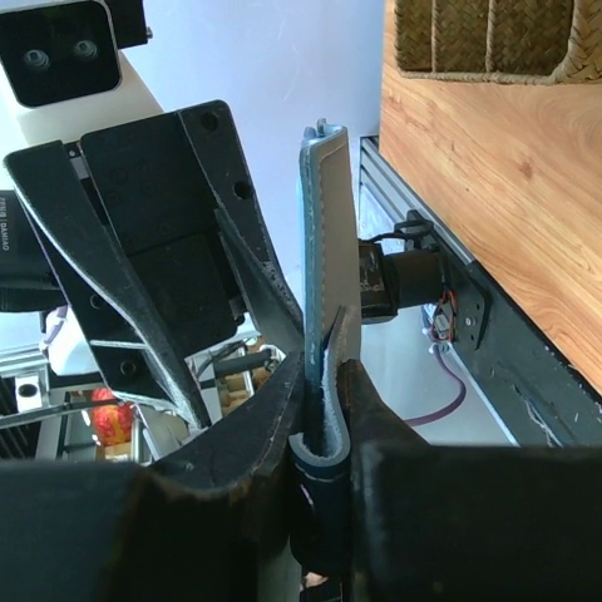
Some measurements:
How far must I push the gripper forward so the fingertips line up with the brown compartmented tray at pixel (x=468, y=40)? (in m)
~0.337 m.

What's the horizontal offset of the brown compartmented tray at pixel (x=468, y=40) from the tool tip in this view? (in m)
Right 0.099 m.

